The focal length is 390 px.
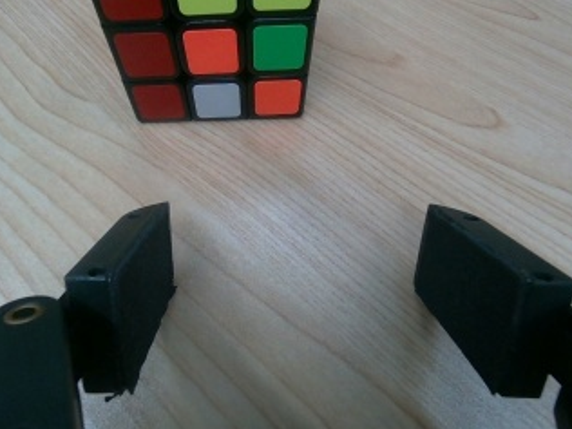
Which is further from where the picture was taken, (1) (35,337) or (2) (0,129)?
(2) (0,129)

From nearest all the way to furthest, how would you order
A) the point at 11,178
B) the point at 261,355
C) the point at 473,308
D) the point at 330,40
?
the point at 473,308, the point at 261,355, the point at 11,178, the point at 330,40

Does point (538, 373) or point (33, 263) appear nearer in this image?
point (538, 373)

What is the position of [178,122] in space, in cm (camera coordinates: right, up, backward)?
(-3.6, 3.1, -13.0)

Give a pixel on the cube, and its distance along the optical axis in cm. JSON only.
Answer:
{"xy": [212, 57], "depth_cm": 10.8}

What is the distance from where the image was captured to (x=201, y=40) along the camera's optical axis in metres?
0.10

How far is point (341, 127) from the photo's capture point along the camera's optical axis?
0.437ft

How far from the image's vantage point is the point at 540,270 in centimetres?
6.3

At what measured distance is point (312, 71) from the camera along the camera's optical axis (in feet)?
0.48

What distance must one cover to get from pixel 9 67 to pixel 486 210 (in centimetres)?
17.2

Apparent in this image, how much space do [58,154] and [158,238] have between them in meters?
0.07

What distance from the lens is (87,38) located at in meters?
0.15

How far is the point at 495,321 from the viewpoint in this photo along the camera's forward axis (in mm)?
67

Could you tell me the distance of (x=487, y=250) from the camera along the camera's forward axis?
0.229ft

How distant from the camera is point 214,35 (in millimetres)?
102

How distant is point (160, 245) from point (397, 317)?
62 millimetres

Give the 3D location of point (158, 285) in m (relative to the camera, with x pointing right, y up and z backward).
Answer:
(-0.026, -0.015, -0.079)

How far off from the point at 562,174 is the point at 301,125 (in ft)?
0.27
